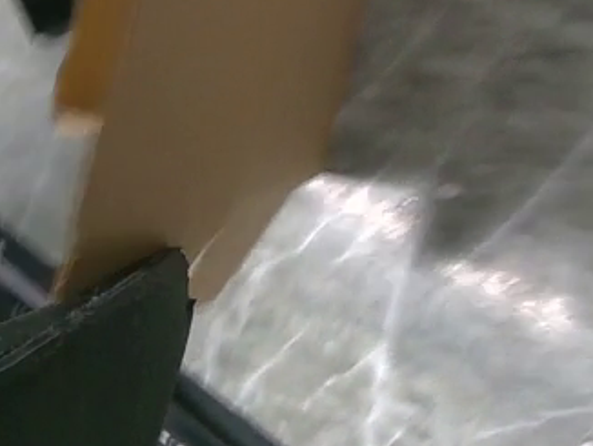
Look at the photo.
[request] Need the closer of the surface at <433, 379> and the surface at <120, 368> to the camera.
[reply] the surface at <120, 368>
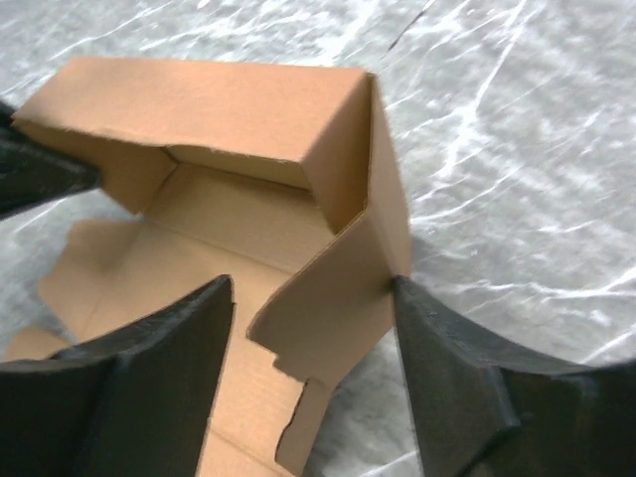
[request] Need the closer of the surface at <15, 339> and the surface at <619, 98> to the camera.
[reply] the surface at <619, 98>
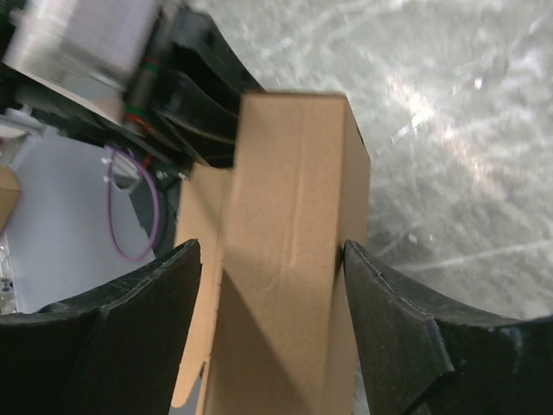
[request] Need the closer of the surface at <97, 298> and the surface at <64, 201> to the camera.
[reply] the surface at <97, 298>
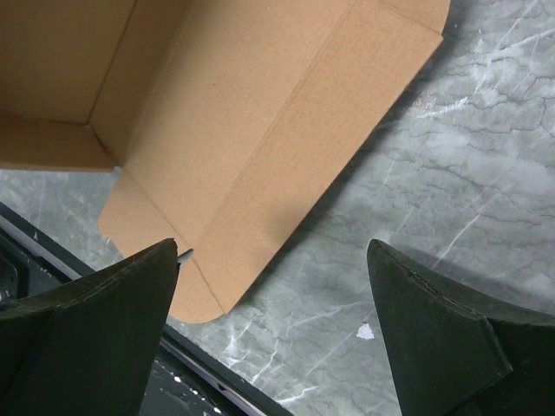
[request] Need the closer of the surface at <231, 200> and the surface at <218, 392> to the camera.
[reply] the surface at <231, 200>
